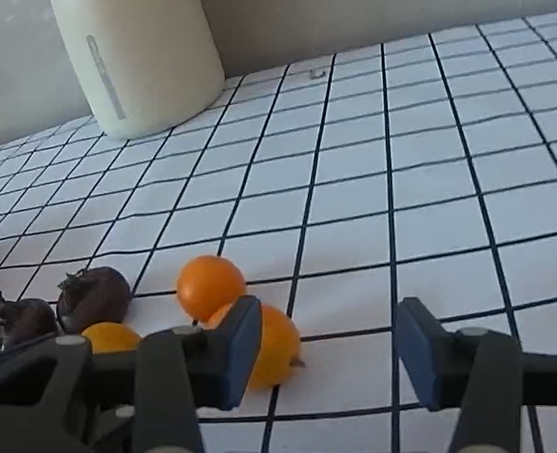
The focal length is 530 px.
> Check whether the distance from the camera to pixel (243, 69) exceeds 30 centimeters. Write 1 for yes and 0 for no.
1
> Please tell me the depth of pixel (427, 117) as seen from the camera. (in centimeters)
Its depth is about 33.8 centimeters.
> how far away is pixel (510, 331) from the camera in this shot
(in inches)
Estimated at 7.3 inches.
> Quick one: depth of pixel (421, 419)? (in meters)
0.170 meters.
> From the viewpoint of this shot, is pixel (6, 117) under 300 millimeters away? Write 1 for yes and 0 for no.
0
